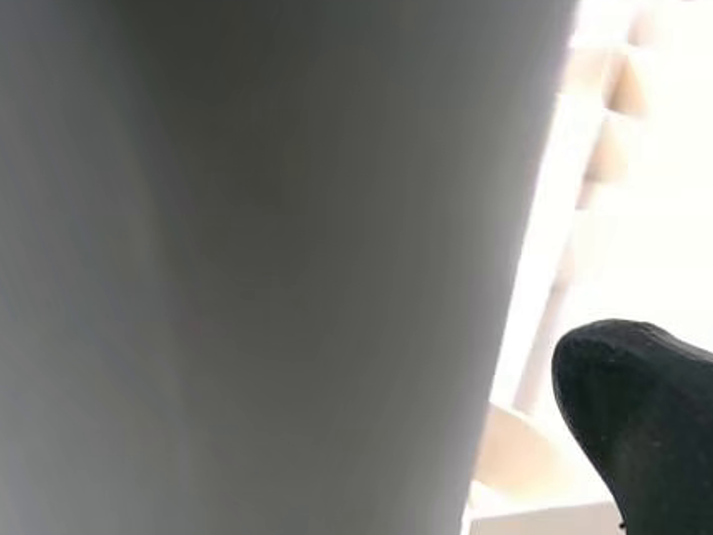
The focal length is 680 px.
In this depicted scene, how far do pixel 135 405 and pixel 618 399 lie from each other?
5.8cm

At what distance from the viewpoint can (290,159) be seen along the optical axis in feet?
0.16

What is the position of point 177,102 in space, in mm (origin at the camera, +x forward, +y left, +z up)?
(42, 11, 10)

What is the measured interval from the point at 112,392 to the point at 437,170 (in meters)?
0.03

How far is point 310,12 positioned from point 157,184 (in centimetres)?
1.5

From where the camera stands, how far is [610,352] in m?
0.09

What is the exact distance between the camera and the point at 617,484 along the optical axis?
85 mm

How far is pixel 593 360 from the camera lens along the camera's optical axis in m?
0.09

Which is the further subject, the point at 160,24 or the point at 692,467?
the point at 692,467

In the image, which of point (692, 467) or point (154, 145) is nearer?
point (154, 145)

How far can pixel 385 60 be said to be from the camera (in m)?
0.05

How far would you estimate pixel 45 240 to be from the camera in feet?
0.15

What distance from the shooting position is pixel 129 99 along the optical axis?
0.04 metres

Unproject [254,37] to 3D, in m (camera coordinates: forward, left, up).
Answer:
(0.040, 0.006, 0.014)

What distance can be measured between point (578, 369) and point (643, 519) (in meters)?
0.02

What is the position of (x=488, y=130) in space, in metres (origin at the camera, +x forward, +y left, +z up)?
(0.056, -0.011, 0.011)

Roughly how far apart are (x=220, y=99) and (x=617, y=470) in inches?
2.68

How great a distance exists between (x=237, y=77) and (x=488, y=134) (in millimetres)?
24

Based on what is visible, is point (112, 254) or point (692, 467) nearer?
point (112, 254)

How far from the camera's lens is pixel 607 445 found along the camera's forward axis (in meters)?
0.09

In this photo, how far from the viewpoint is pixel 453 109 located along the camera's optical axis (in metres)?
0.05
